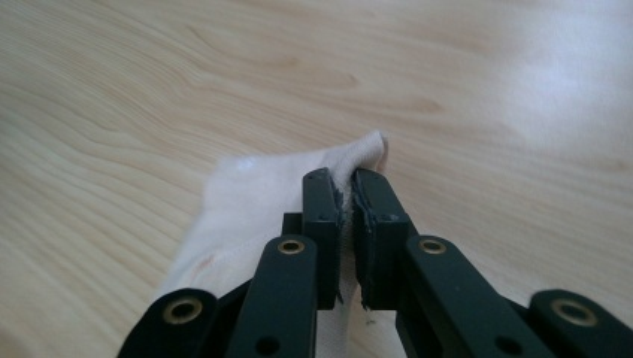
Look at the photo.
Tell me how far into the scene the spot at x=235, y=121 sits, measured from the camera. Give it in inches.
7.3
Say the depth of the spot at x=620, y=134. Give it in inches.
6.0
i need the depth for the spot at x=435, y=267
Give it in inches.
2.5
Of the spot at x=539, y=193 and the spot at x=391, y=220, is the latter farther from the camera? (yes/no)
No.
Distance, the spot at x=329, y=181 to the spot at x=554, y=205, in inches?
4.2
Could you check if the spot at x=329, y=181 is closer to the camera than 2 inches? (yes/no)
No.
